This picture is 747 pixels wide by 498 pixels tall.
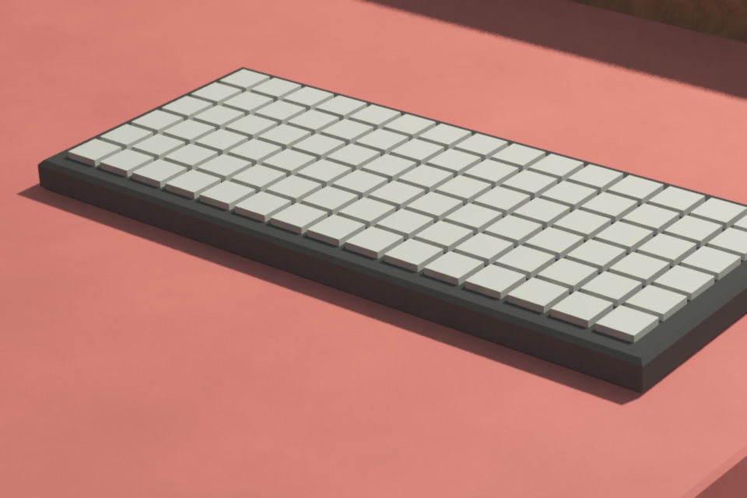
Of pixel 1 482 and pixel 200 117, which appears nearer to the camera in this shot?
pixel 1 482

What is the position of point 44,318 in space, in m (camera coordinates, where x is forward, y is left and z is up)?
(0.797, 0.124, -0.026)

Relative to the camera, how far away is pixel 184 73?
101.5 centimetres

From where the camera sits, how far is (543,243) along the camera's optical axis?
31.46 inches

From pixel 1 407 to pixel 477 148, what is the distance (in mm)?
244

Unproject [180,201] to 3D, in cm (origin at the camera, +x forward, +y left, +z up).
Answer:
(85.2, 7.8, 1.9)

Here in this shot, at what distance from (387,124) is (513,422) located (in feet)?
0.735

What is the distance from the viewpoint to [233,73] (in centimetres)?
97.4

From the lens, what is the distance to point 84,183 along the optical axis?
34.64 inches

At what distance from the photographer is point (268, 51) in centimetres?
103.6

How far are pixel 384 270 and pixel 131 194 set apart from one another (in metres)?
0.129

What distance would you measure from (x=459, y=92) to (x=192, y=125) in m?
0.136

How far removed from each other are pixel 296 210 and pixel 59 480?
7.11 inches

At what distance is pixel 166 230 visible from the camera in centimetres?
86.1

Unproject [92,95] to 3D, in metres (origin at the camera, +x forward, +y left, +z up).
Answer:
(0.994, 0.132, 0.072)

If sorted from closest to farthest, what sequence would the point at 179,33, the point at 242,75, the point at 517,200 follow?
the point at 517,200 → the point at 242,75 → the point at 179,33

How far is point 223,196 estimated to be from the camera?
0.848 meters

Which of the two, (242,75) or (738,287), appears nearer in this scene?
(738,287)

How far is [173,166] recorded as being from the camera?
0.876 metres

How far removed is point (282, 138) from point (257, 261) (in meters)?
0.083

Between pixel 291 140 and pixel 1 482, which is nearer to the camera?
pixel 1 482

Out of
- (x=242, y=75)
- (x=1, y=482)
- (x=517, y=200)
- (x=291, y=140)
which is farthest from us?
(x=242, y=75)

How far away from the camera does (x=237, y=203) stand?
84.6 cm
